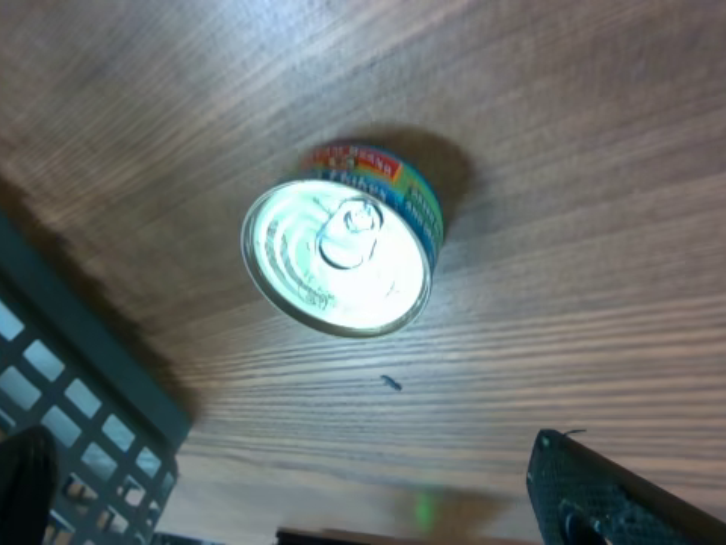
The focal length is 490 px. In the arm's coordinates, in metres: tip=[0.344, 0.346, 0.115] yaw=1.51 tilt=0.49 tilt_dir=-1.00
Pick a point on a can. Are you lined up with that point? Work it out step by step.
Can: at (344, 226)
Where the gripper would land: (410, 199)
Offset right in the picture ~ -0.020 m
Offset up in the picture ~ -0.011 m
Picture right, in the arm's axes = (cos(yaw), sin(yaw)) = (cos(1.51), sin(1.51)) = (0.061, 0.998)
Picture up, in the arm's axes = (-sin(yaw), cos(yaw)) = (-0.998, 0.061)
Move = offset right * picture right + offset up * picture up = -0.020 * (0.061, 0.998) + (-0.011) * (-0.998, 0.061) = (0.010, -0.021) m
New position = tip + move = (0.344, 0.346) + (0.010, -0.021) = (0.354, 0.325) m
Distance to move = sqrt(0.010**2 + (-0.021)**2) = 0.023 m
Lined up (within 0.02 m)? 0.023 >= 0.02, so no
